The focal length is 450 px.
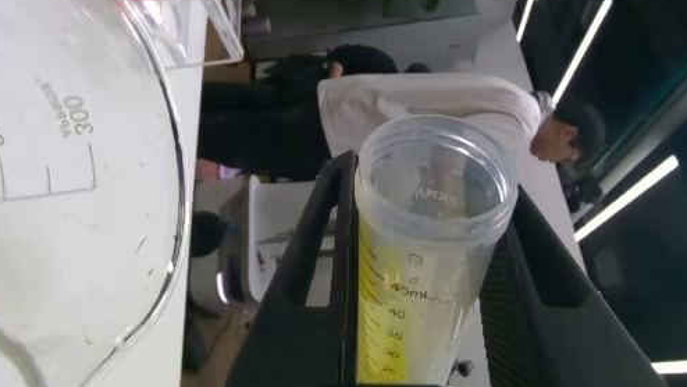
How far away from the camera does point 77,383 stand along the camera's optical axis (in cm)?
23.4

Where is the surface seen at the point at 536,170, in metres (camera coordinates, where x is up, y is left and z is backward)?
(0.174, -1.464, -3.310)

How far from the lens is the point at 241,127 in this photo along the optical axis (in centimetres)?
155.9

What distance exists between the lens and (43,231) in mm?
227

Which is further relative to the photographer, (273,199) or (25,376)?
(273,199)

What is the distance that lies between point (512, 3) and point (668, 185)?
6.742 ft

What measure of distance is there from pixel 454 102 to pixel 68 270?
1267 mm

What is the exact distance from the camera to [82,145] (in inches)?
10.32

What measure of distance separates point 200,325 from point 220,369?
0.286 m

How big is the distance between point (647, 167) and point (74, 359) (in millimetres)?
4642

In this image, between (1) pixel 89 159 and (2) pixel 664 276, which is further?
(2) pixel 664 276

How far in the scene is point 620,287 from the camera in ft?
14.486

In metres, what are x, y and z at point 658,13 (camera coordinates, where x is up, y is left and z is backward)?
(1.437, -2.512, -3.364)

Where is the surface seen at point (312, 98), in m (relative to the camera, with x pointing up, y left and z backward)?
(0.320, 0.101, -1.529)

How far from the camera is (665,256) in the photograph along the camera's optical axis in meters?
3.804

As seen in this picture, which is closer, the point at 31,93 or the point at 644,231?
the point at 31,93

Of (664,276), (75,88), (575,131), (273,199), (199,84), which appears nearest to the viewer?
(75,88)

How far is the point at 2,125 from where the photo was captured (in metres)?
0.211

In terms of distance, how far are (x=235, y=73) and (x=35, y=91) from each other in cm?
293.8

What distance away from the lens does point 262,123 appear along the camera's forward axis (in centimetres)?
155.2

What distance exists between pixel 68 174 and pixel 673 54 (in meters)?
4.193

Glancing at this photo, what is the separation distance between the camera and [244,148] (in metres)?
1.576

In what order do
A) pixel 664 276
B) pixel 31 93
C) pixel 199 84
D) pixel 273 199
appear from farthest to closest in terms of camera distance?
pixel 664 276, pixel 273 199, pixel 199 84, pixel 31 93
